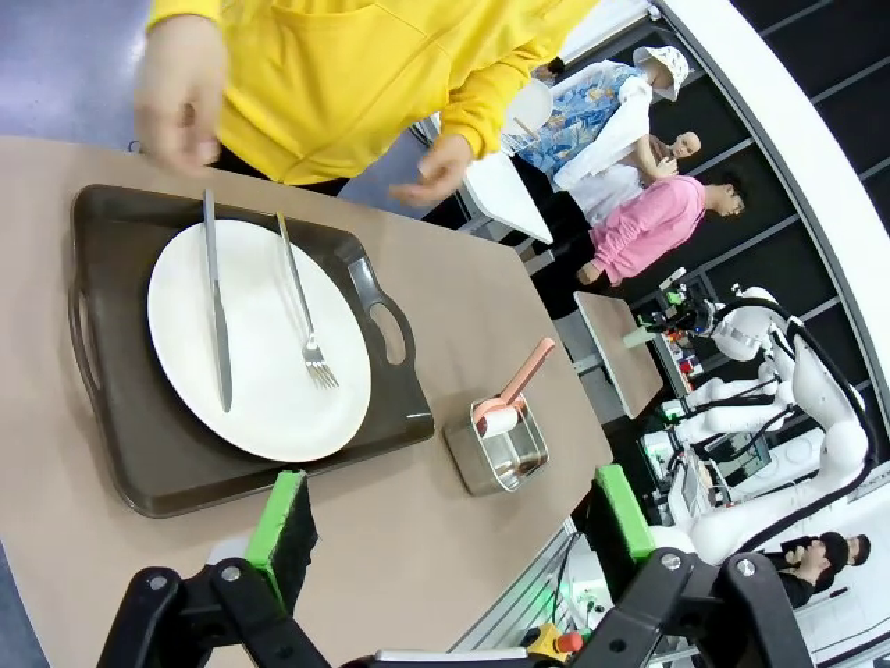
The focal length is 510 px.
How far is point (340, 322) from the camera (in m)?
0.557
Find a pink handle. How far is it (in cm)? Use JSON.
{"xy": [545, 347], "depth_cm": 67.5}
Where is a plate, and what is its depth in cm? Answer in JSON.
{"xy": [282, 418], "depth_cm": 44.3}
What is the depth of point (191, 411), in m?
0.378
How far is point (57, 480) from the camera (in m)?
0.262
